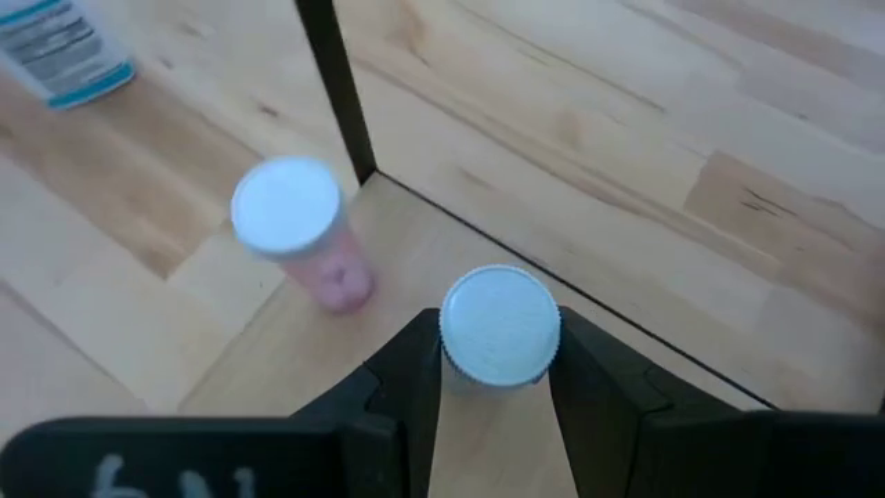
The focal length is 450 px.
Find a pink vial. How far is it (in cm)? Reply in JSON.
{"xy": [286, 205], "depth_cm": 10.6}
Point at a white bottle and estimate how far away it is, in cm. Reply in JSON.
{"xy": [60, 56], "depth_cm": 22.6}
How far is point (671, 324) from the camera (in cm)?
20.2
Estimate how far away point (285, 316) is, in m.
0.16
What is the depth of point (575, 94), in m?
0.25
